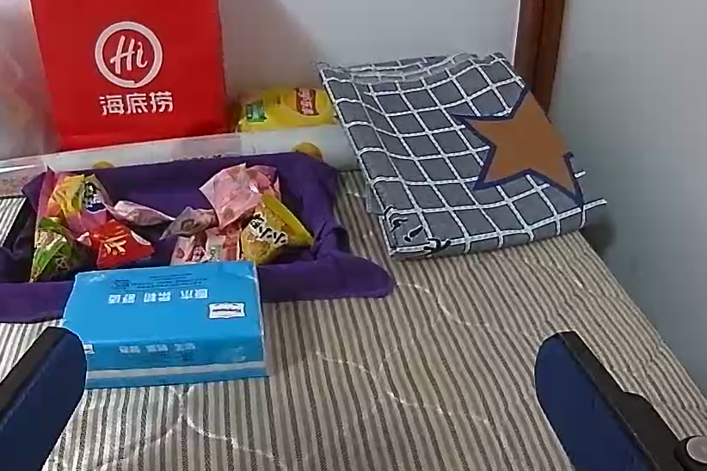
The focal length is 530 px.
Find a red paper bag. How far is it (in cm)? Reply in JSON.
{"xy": [130, 45], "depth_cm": 59.1}
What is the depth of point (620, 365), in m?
0.381
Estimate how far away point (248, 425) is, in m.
0.352
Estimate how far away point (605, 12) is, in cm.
59.8
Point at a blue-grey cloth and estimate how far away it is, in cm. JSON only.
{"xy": [402, 111], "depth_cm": 65.7}
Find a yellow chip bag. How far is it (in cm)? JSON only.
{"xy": [273, 231], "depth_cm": 47.7}
